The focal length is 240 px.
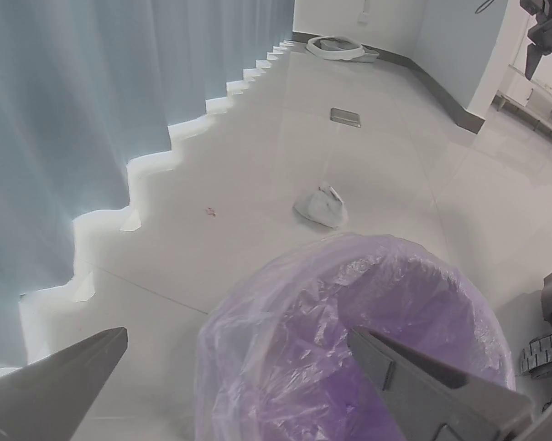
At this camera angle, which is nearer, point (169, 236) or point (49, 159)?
point (49, 159)

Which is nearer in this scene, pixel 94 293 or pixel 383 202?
pixel 94 293

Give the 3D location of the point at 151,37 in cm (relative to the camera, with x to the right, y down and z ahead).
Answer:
(-25.6, -40.7, 38.8)

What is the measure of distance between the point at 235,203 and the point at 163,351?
0.350 m

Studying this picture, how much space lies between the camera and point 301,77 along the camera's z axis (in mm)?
1146

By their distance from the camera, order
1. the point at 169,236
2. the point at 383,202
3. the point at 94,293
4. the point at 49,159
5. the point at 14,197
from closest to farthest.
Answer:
the point at 14,197, the point at 49,159, the point at 94,293, the point at 169,236, the point at 383,202

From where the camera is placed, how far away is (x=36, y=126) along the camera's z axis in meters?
0.248

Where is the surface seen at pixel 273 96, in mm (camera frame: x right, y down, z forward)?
(4, -525, 937)

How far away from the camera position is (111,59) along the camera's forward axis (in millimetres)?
349

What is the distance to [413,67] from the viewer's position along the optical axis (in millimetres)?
1718

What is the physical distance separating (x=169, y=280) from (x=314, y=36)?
2.231m

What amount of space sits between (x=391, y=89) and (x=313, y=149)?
94.6 centimetres

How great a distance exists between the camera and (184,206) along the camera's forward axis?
0.531 m

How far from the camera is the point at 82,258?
15.53 inches

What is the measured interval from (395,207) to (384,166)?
0.540 feet

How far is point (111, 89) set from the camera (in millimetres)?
374

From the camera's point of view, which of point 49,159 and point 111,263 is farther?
point 111,263

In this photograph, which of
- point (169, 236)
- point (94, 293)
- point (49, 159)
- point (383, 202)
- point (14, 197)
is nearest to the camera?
point (14, 197)

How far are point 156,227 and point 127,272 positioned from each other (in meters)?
0.122

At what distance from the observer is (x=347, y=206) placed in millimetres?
579

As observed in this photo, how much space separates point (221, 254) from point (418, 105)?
1305mm

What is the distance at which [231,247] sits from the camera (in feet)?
1.570

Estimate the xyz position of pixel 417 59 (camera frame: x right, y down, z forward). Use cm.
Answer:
(122.0, -129.4, 160.2)
